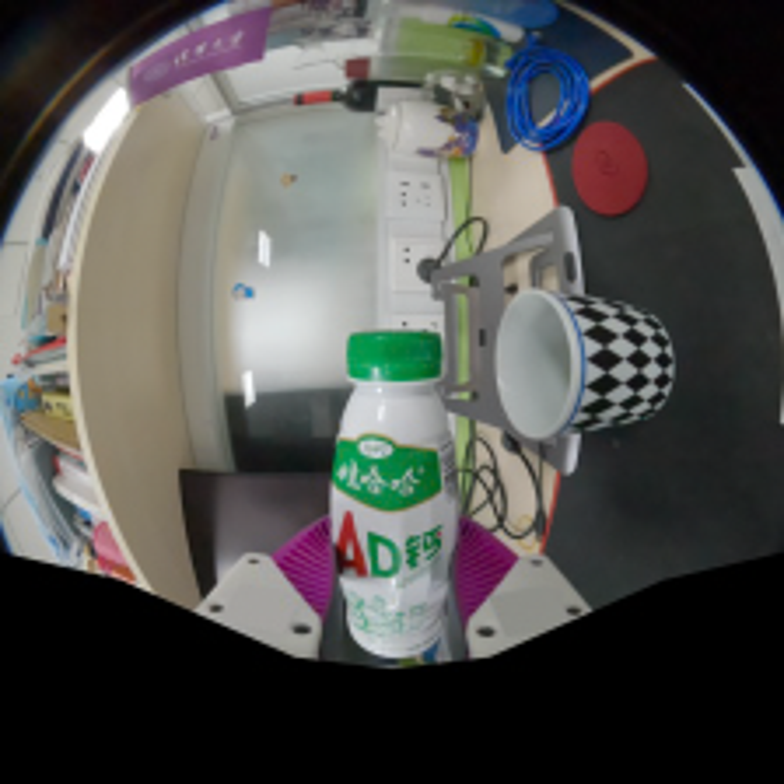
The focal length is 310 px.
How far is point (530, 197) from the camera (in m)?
0.256
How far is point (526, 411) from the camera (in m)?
0.162
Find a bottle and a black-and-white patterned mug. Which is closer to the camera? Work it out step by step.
Bottle: at (393, 498), depth ≈ 9.3 cm
Black-and-white patterned mug: at (582, 362), depth ≈ 11.3 cm
Compare the depths: 9.3 < 11.3
Closer: bottle
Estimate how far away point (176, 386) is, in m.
0.396
